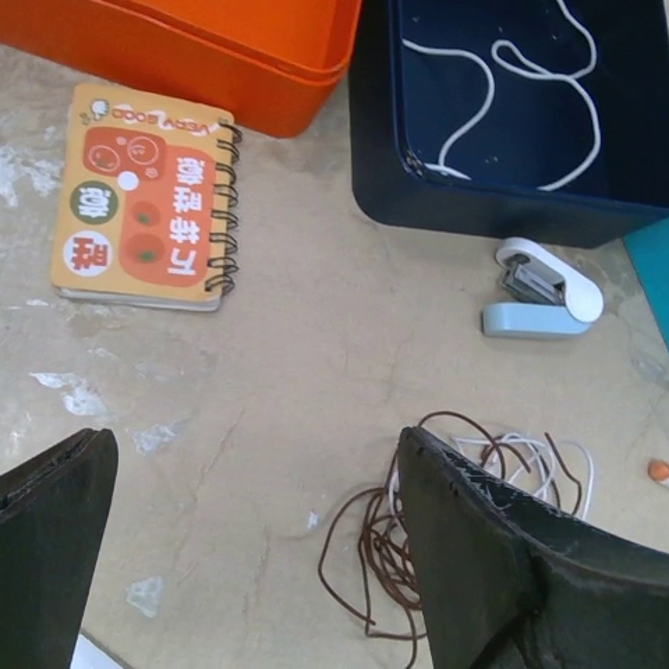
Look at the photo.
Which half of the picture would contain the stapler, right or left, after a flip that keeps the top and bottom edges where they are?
Left.

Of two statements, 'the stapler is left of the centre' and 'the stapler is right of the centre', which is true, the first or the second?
The second.

